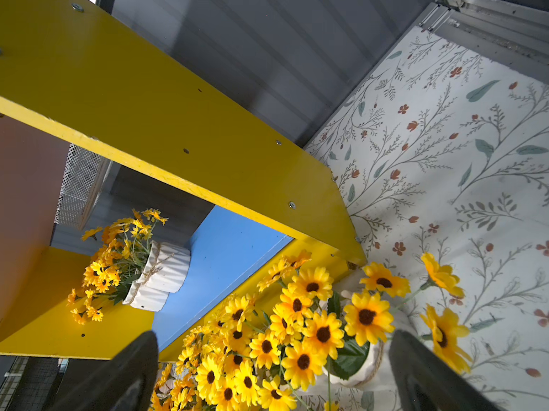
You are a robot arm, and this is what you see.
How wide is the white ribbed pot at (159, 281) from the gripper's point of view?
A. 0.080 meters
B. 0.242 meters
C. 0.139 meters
A. 0.080 meters

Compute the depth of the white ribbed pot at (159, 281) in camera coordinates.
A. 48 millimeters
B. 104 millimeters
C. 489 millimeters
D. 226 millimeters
C. 489 millimeters

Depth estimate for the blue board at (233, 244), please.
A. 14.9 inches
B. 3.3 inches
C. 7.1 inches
A. 14.9 inches

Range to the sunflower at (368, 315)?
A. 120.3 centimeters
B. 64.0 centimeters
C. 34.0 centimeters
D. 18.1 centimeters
D. 18.1 centimeters

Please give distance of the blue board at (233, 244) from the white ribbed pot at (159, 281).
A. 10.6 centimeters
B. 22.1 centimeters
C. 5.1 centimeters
B. 22.1 centimeters

